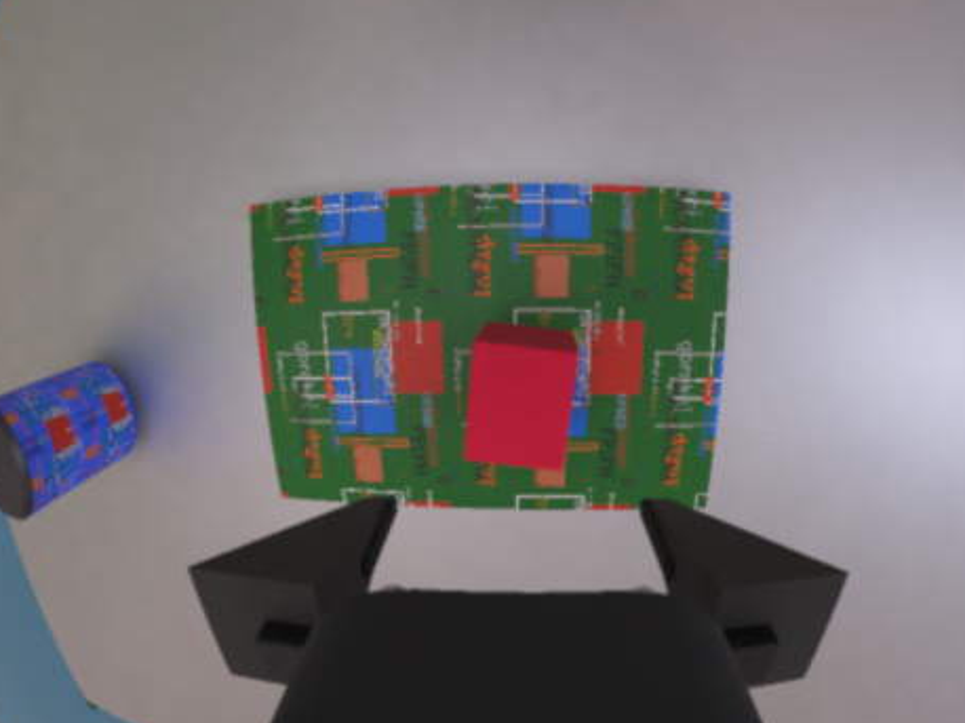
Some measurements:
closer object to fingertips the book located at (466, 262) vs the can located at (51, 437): the book
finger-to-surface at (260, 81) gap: 27.5 centimeters
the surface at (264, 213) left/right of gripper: left
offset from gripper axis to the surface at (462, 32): left by 3.0 centimeters, up by 17.4 centimeters
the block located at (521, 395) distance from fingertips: 8.3 centimeters
